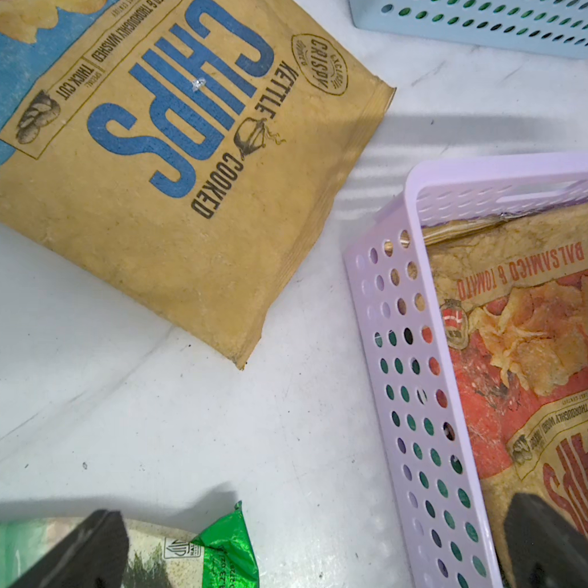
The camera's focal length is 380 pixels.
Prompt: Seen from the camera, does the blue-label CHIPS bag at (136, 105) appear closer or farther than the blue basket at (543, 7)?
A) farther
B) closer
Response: B

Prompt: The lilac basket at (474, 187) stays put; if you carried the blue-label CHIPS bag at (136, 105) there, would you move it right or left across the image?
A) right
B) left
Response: A

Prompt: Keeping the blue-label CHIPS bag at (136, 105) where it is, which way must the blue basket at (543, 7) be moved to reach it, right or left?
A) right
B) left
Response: B

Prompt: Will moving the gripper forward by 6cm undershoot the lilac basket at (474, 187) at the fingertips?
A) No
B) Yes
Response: B

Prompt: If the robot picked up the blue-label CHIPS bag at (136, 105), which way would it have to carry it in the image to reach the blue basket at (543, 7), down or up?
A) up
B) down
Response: A

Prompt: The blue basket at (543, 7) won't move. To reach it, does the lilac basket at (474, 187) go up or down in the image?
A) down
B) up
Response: B

